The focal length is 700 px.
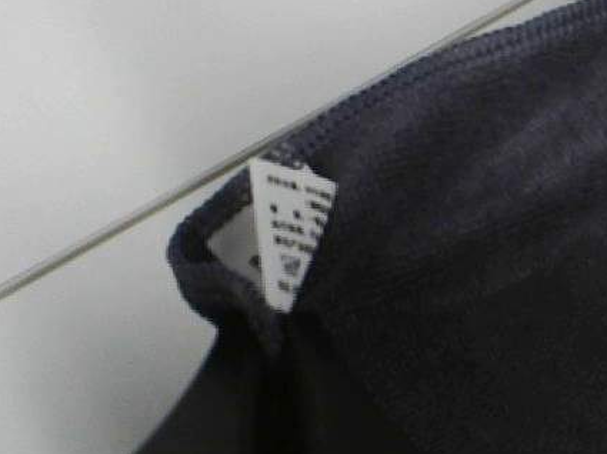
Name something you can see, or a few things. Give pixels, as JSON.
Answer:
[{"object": "small white printed tag", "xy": [289, 227]}]

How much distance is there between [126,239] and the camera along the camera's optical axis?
22.5cm

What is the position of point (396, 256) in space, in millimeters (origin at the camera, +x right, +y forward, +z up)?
(26, 204, -8)

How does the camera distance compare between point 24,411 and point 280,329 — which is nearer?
point 280,329

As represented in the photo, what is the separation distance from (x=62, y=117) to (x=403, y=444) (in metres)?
0.195

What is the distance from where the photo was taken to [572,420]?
0.671ft

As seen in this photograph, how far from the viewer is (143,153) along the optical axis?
234 mm

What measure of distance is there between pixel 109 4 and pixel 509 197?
0.157 meters

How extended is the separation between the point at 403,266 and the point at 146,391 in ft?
0.275

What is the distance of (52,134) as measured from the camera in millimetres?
238

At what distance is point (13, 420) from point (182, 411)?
146 mm

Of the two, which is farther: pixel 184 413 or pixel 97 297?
pixel 97 297

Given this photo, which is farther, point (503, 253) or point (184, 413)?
point (503, 253)

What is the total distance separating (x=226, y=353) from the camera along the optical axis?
102mm

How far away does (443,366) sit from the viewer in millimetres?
205

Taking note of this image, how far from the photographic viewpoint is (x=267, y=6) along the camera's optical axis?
249 millimetres

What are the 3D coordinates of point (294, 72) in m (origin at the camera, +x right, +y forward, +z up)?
(-0.003, 0.240, 0.053)

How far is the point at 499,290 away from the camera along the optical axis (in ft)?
0.702
